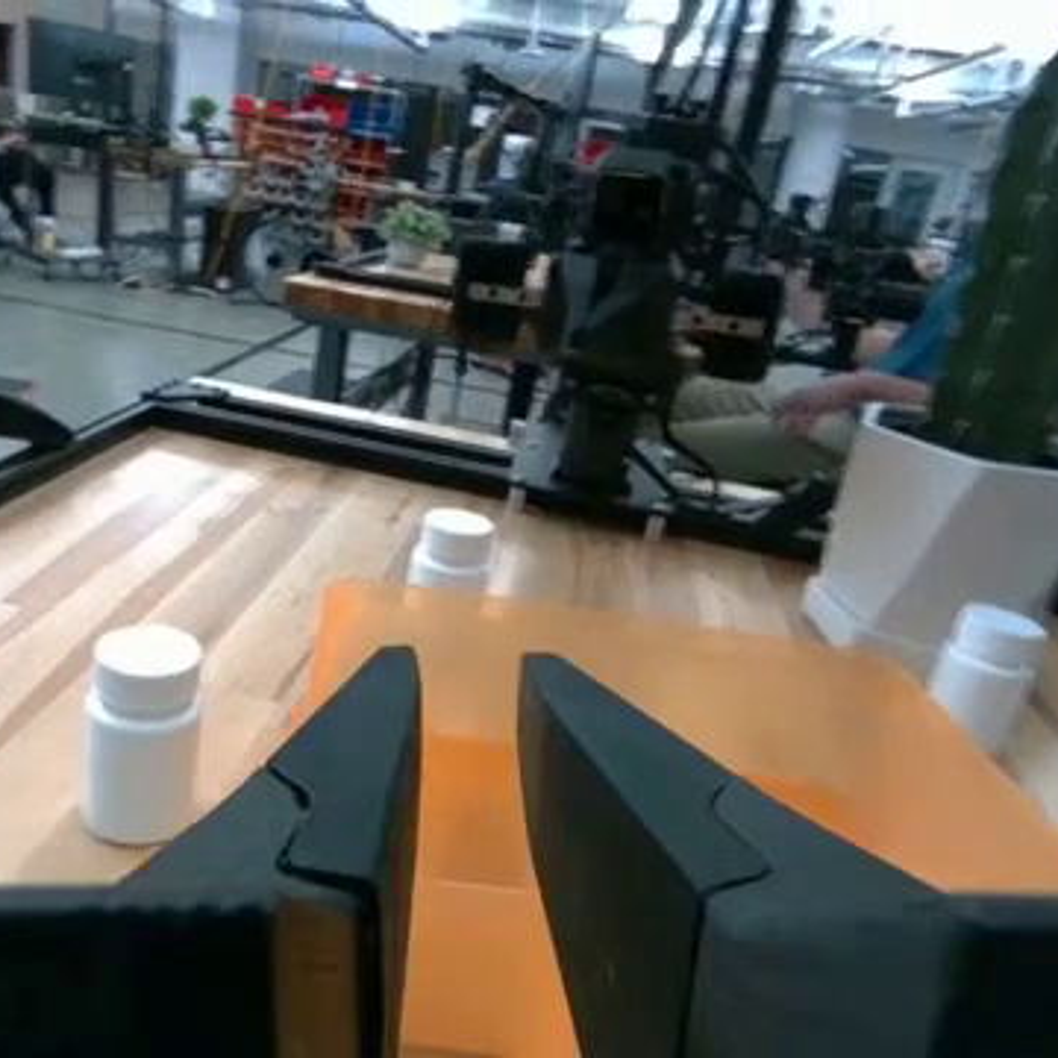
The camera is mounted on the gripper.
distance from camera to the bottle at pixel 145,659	12.7 inches
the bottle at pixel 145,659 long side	3.1 inches
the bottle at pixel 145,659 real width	1.5 inches
